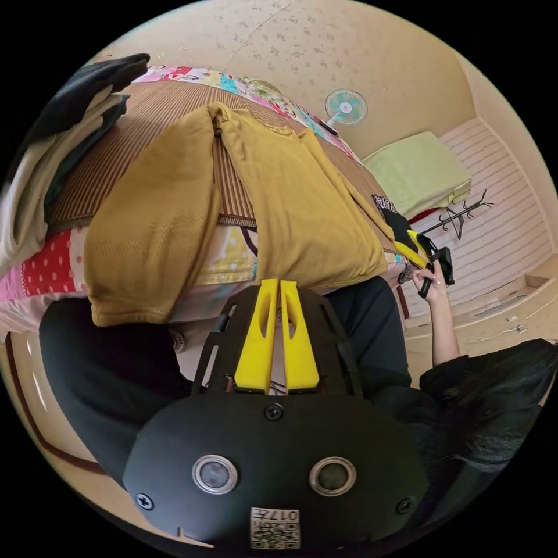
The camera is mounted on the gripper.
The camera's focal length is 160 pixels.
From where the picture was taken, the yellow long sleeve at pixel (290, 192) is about 28.8 centimeters away.
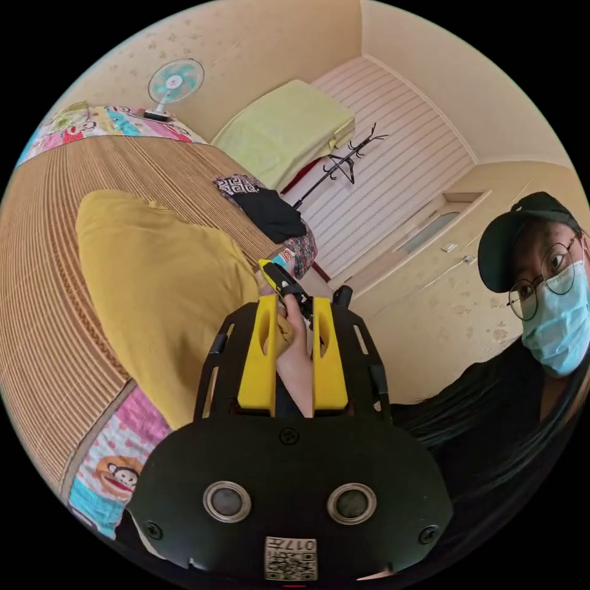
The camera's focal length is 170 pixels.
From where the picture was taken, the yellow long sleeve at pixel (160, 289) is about 21.7 centimeters away.
